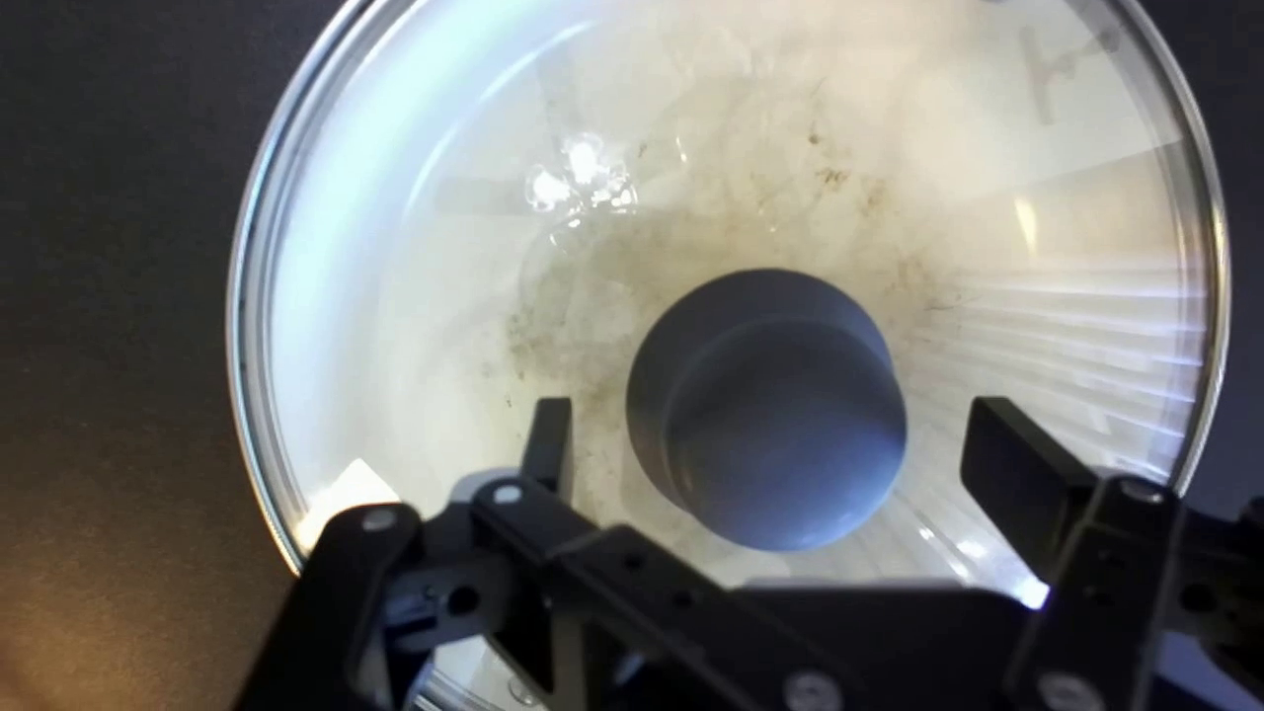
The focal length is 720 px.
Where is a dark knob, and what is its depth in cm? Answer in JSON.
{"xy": [786, 434], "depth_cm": 15.2}
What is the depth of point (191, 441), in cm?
27.7
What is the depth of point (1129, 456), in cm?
21.7
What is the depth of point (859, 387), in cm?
15.5
